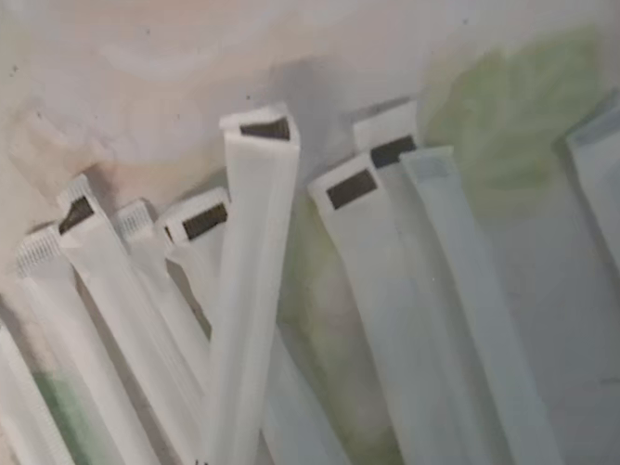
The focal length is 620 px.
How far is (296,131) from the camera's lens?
6.18 inches

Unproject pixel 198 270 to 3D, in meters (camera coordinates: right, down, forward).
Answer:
(-0.027, 0.008, 0.149)

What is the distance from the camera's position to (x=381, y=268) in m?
0.15

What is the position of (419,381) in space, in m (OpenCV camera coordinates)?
(0.023, 0.031, 0.144)

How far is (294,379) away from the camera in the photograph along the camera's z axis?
0.476 feet

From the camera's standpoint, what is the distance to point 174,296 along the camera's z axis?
5.85 inches

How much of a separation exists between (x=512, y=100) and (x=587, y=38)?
18mm

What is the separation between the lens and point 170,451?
0.14 meters

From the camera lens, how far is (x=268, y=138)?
0.15 metres

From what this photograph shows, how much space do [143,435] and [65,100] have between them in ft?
0.27

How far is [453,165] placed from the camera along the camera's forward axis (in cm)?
15.4

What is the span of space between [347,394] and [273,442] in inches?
0.77

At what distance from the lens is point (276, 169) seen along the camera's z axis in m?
0.15

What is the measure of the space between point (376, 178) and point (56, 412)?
91 mm

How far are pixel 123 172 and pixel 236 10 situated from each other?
0.04 meters

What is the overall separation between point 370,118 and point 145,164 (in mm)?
53

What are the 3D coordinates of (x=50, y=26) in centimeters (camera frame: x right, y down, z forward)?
(-6.6, -4.9, 16.2)

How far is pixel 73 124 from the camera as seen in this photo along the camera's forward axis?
0.16 meters
